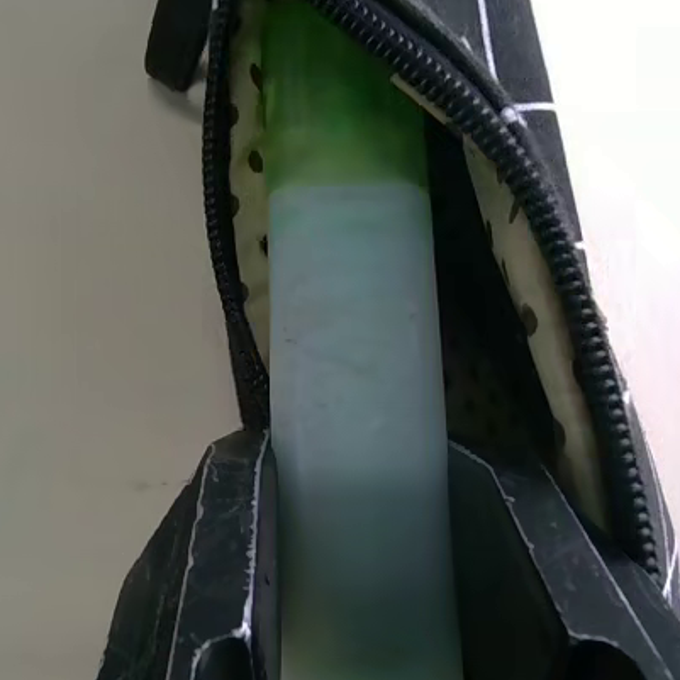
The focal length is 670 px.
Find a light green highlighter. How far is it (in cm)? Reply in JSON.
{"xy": [353, 395], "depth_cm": 8.3}
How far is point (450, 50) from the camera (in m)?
0.070
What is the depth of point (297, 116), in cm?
8.6
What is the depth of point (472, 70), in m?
0.070
